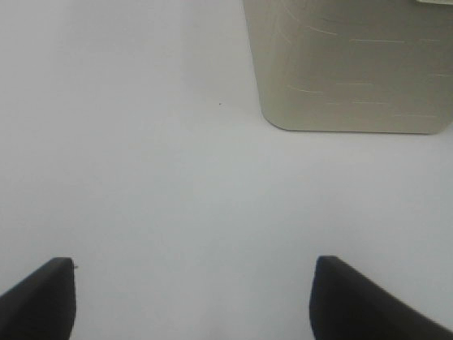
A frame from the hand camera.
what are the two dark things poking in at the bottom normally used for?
they look like gripper fingers, which are used for grasping and picking things up.
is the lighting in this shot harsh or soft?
pretty soft and even
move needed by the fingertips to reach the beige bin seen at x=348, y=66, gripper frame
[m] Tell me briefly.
About 0.142 metres right, 0.038 metres up and 0.268 metres forward.
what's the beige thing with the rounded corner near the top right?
it looks like a plastic bin or container, only partly in view.
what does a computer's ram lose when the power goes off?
the data stored in it
